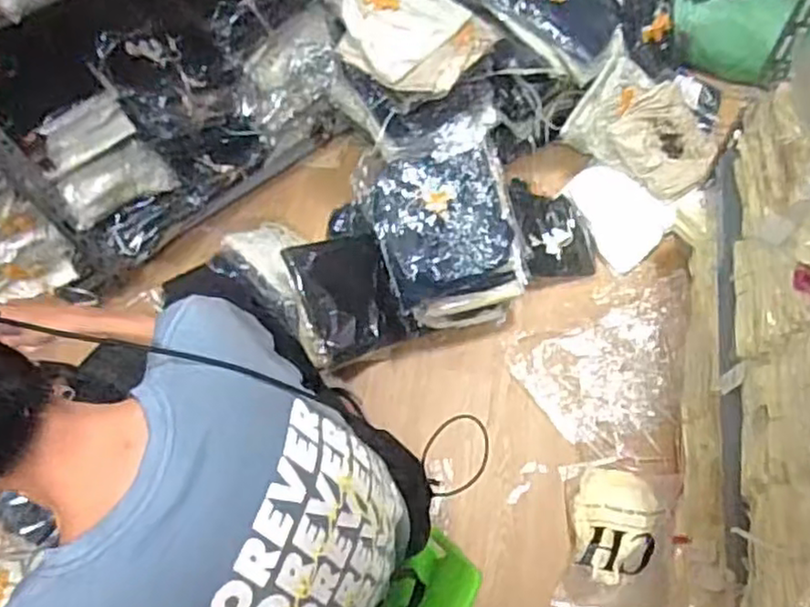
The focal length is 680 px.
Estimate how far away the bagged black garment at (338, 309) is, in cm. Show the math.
Opposite edges: (318, 241), (359, 360)
Physical size ≈ 28.1 cm
Size in the image = √((359 - 318)² + (360 - 241)²) = 126 px
Depth = focal length × physical size / size in the image = 680 × 28.1 / 126 = 151.7 cm
